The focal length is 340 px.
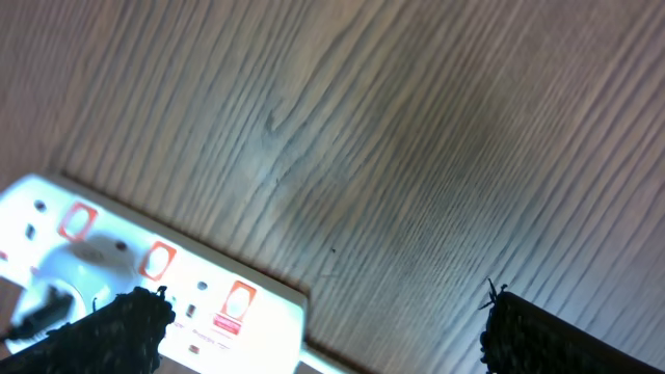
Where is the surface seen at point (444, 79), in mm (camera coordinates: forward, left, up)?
(201, -68, 63)

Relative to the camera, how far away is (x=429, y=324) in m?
0.218

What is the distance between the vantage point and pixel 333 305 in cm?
22.1

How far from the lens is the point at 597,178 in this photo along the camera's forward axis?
20.2cm

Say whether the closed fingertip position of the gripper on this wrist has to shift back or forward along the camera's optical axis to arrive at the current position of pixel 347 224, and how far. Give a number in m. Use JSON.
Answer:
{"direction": "forward", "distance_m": 0.119}

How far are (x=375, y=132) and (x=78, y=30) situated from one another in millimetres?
198

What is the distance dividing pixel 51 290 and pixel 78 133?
103 millimetres

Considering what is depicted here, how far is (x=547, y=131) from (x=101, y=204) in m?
0.276

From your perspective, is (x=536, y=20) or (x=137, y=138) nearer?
(x=536, y=20)

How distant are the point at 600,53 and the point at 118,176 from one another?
30.5 cm

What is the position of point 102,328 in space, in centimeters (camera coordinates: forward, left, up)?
(6.9, 4.7, -3.0)

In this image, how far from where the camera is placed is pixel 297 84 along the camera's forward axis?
0.677 ft

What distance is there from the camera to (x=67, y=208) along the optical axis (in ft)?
0.663

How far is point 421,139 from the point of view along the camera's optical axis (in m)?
0.206

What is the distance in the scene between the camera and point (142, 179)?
0.219 meters

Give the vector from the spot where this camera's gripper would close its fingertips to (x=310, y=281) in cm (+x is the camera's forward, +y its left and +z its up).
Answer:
(12.5, 1.2, -2.7)

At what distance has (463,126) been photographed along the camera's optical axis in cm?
20.3

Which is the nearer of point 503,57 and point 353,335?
point 503,57

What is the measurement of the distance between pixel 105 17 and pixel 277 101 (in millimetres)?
120

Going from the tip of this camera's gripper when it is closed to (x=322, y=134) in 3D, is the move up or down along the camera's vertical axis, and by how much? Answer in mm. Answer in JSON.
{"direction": "up", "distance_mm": 66}

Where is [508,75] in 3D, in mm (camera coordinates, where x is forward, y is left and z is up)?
(198, -106, 65)

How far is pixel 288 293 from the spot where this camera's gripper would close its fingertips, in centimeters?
12.2

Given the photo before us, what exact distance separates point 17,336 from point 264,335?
11.4 cm

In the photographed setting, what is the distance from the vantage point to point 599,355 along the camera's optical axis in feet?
0.199
